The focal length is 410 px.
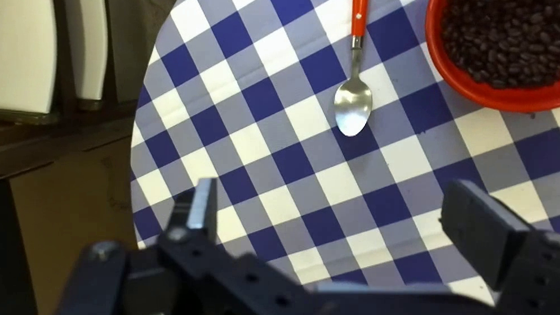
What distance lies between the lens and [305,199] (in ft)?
1.72

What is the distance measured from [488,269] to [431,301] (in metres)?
0.05

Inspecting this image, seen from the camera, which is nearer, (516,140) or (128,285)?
(128,285)

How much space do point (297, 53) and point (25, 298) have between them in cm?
91.9

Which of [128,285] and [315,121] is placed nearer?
[128,285]

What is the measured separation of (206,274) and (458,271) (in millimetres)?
465

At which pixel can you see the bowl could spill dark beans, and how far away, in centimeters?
[523, 17], 39.6 centimeters

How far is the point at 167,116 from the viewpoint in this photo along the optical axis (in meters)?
0.55

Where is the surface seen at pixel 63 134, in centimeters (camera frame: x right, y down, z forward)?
(-52.4, -5.6, 96.3)

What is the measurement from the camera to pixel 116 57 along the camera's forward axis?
1.39 metres

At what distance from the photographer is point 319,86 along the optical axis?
48.3 cm

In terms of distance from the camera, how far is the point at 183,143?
21.78 inches

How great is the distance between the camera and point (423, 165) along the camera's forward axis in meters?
0.47

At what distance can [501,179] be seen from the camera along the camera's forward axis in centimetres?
45.3

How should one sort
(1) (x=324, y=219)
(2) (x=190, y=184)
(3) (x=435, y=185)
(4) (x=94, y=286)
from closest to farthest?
(4) (x=94, y=286) → (3) (x=435, y=185) → (1) (x=324, y=219) → (2) (x=190, y=184)

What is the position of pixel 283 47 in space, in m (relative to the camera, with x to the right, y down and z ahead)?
(0.004, -0.129, 0.483)

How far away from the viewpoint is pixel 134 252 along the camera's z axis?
11.1cm

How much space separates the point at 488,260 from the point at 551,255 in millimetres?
24
